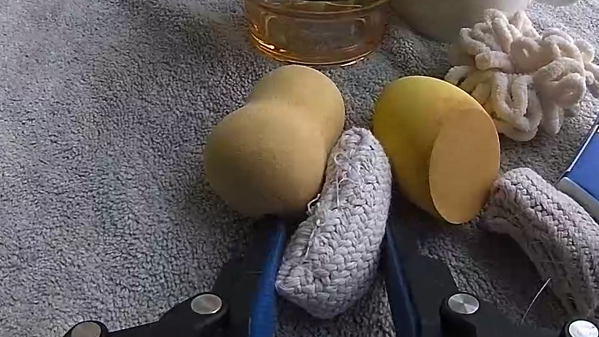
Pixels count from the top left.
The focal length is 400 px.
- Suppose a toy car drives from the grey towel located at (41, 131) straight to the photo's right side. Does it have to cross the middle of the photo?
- yes
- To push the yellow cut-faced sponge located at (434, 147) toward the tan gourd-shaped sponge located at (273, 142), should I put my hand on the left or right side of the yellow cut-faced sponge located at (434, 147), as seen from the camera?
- right
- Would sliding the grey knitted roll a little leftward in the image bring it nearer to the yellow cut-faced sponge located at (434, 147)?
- no
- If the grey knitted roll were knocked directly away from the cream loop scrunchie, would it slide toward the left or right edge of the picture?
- left
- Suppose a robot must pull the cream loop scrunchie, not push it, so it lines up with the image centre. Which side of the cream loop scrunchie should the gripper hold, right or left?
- left
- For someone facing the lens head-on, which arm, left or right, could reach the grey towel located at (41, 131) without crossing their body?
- right
